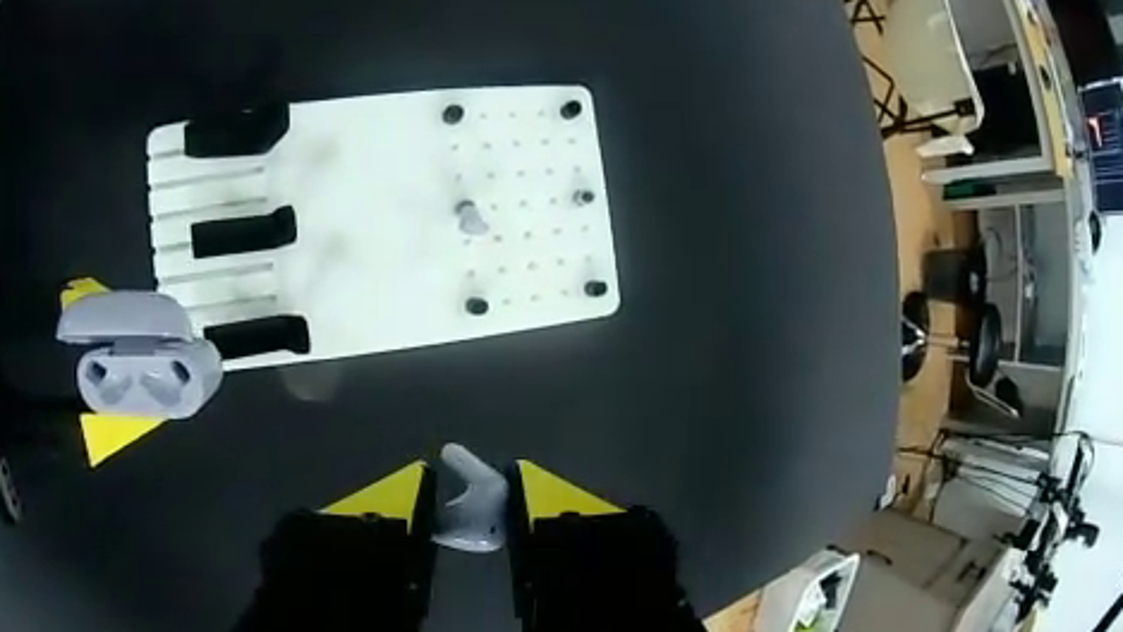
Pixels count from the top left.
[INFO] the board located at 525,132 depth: 12.5 inches
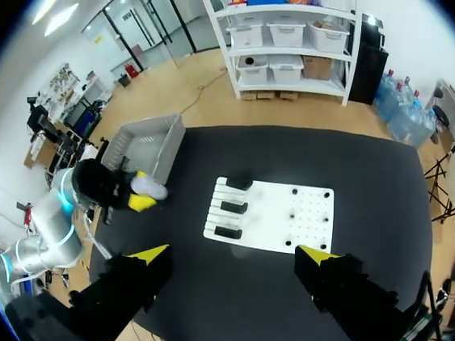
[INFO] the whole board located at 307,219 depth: 14.1 inches
